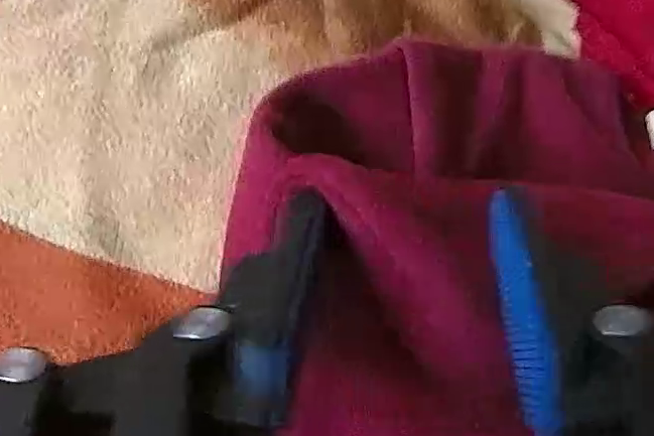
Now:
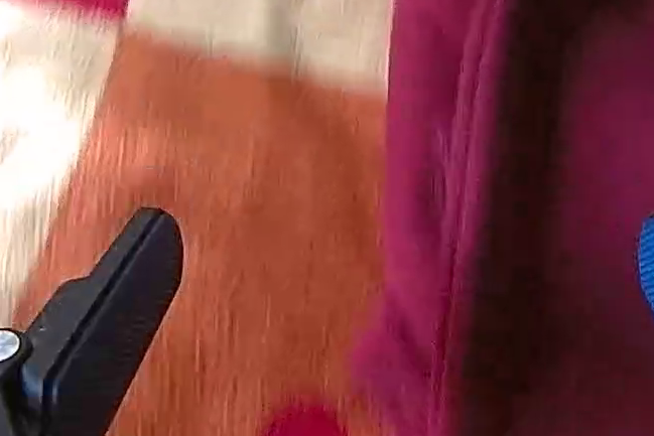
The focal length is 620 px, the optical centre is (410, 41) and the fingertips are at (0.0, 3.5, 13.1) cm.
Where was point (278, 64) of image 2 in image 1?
[100, 255]
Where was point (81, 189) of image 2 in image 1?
out of view
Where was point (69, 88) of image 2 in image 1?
out of view
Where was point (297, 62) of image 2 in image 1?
[120, 255]
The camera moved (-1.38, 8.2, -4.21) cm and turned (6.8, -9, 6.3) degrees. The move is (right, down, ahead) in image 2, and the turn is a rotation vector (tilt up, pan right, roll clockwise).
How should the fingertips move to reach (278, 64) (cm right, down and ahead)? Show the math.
Same point in image 1: (100, 255)
Lens distortion: too large to triangulate
Estimated depth ≈ 20.2 cm
Right of the camera = (x - centre x) · depth / focal length = (278 - 410) · 20.2 / 620 = -4.3 cm
Down from the camera = (y - centre y) · depth / focal length = (64 - 41) · 20.2 / 620 = 0.7 cm
Offset = (right, down, depth) - fingertips = (-4.3, 0.7, 20.2) - (0.0, 3.5, 13.1) = (-4.3, -2.8, 7.1) cm
Between the fingers? no
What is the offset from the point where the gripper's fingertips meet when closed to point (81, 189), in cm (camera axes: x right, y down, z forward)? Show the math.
Same point in image 1: out of view, so can't triangulate
Estimated depth ≈ 16.8 cm
Right of the camera ≈ -10.2 cm
Down from the camera ≈ 4.6 cm
Offset = (right, down, depth) - fingertips = (-10.2, 4.6, 16.8) - (0.0, 3.5, 13.1) = (-10.2, 1.1, 3.7) cm
Between the fingers? no
